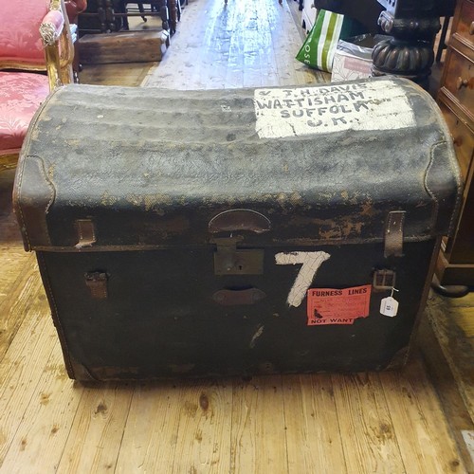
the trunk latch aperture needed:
0.09 metres
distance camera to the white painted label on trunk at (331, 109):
1.52 metres
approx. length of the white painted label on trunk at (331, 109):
0.30 metres
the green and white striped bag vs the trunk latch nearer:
the trunk latch
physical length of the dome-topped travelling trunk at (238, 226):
0.79 metres
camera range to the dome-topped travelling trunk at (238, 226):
1.38 metres
